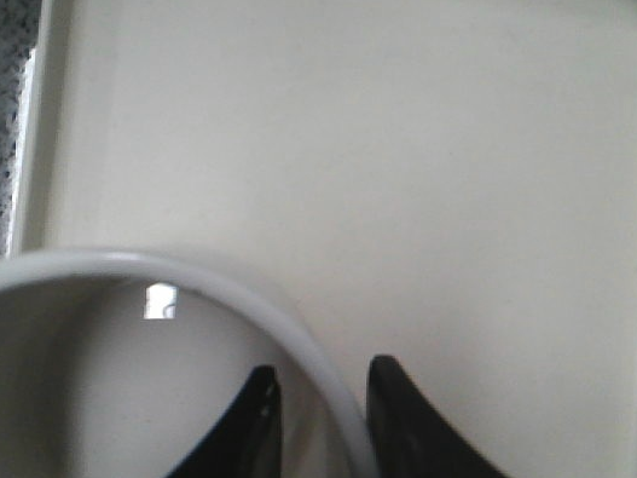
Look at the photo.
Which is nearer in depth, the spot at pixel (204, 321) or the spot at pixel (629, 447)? the spot at pixel (204, 321)
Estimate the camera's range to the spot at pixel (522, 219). 21.4 cm
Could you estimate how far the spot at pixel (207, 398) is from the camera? 18.0 cm
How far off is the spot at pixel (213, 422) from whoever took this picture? 18.0 cm
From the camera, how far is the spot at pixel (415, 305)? 20.5 cm
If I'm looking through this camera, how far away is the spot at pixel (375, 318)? 20.2 cm
